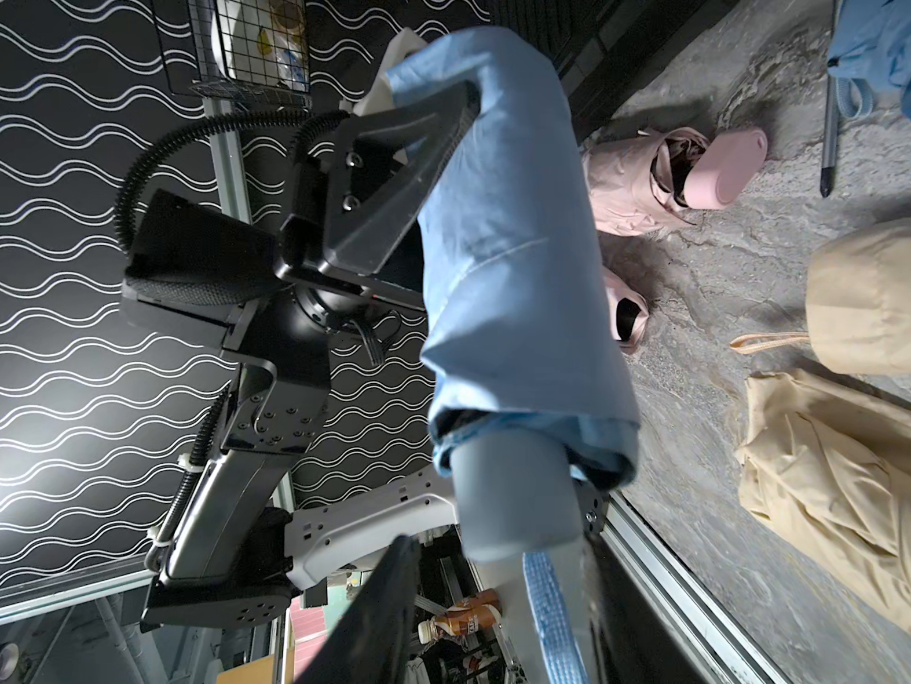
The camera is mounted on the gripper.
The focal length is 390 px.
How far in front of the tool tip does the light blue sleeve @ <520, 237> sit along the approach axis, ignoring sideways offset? Roughly 5 centimetres.
